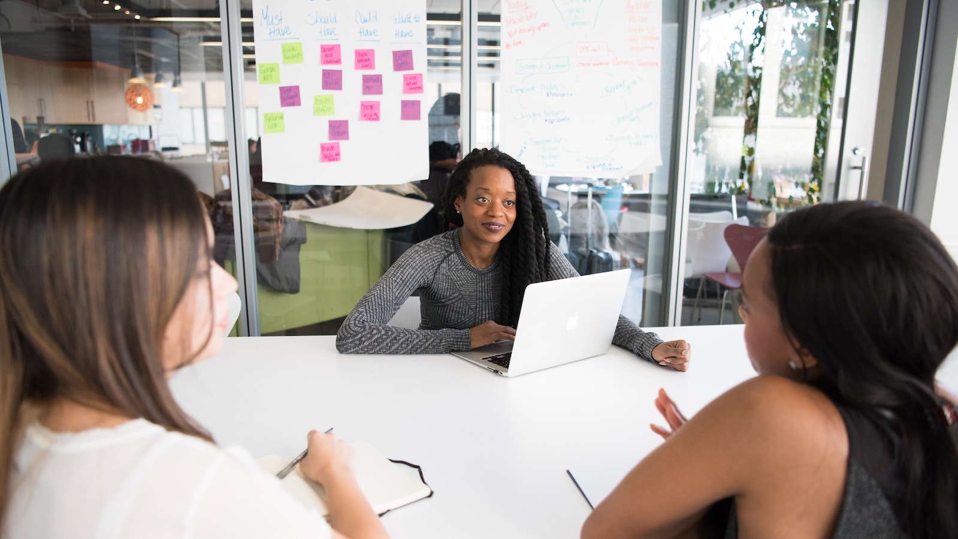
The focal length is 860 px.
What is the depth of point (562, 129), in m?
2.702
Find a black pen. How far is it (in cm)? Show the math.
Location: (297, 460)
Endpoints: (278, 476), (332, 427)
Size in pixels = √((332 − 278)² + (476 − 427)²) = 73 px
Real size ≈ 10.5 cm
Depth = focal length × real size / size in pixels = 860 × 10.5 / 73 = 123.7 cm
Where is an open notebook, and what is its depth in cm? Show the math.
Location: (369, 479)
Endpoints: (256, 460), (430, 489)
Size in pixels = √((430 − 256)² + (489 − 460)²) = 176 px
Real size ≈ 25.0 cm
Depth = focal length × real size / size in pixels = 860 × 25.0 / 176 = 122.2 cm
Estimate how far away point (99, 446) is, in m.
0.894
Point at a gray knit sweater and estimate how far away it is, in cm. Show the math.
Location: (446, 304)
Endpoints: (353, 307), (652, 333)
Size in pixels = √((652 − 353)² + (333 − 307)²) = 300 px
Real size ≈ 67.5 cm
Depth = focal length × real size / size in pixels = 860 × 67.5 / 300 = 193.5 cm
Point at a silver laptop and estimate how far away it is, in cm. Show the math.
Location: (559, 325)
Endpoints: (482, 366), (628, 285)
Size in pixels = √((628 − 482)² + (366 − 285)²) = 167 px
Real size ≈ 31.5 cm
Depth = focal length × real size / size in pixels = 860 × 31.5 / 167 = 162.2 cm
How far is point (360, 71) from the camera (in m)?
2.556
